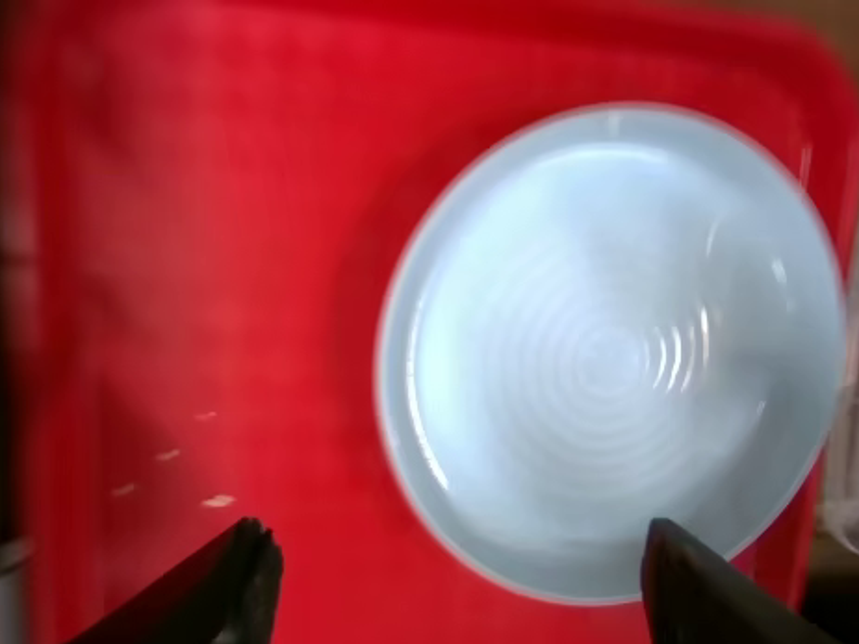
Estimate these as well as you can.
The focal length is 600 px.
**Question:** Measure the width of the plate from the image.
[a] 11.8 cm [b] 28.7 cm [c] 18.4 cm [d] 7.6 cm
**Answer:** [c]

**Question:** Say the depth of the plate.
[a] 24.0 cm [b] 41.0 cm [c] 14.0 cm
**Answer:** [a]

